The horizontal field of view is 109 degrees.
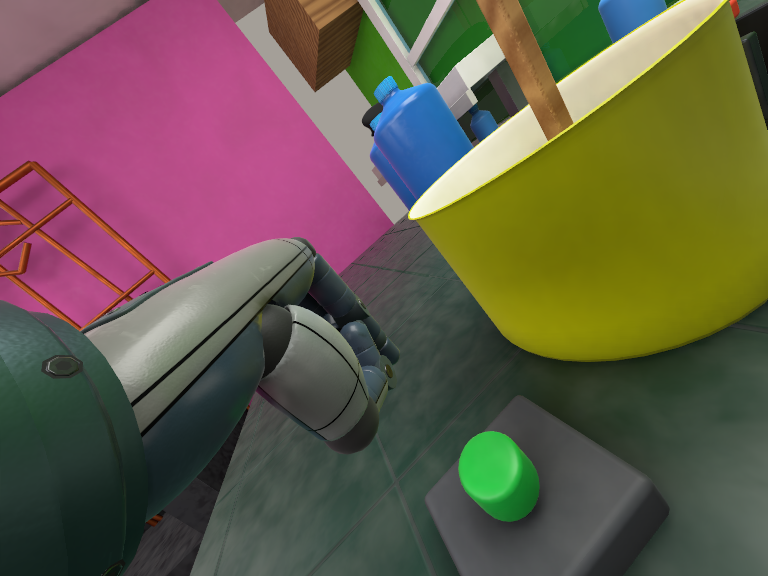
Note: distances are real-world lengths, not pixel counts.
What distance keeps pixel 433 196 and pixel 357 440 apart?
13.38 inches

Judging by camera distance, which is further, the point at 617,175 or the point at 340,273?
the point at 340,273

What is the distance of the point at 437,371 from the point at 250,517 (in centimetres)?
35.4

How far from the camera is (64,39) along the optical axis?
4.496ft

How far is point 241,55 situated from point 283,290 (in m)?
2.175

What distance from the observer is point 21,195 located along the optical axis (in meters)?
1.409

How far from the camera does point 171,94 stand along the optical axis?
153.3 cm

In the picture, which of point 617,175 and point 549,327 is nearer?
point 617,175

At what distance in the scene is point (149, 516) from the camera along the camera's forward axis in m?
0.054

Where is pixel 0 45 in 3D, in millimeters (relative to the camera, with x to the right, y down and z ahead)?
(-1701, -1076, 1227)

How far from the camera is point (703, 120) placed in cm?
15.7

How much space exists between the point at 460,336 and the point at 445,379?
76 mm

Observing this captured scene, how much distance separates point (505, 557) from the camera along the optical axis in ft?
0.530

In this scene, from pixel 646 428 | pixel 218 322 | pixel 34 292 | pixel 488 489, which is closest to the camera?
pixel 218 322

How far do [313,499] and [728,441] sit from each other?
389mm

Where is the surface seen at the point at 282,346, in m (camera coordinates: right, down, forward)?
(-0.029, 0.016, 0.078)

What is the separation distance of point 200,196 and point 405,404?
1.809 meters

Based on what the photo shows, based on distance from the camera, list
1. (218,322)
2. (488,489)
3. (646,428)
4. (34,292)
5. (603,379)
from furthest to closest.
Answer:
(34,292), (603,379), (646,428), (488,489), (218,322)

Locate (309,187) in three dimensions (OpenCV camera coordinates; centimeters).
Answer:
(-48.1, -64.8, 178.4)

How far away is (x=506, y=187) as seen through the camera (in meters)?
0.186

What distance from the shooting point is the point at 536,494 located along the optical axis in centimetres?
16.5

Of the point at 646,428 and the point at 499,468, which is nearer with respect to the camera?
the point at 499,468

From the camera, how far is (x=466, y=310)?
1.479 ft
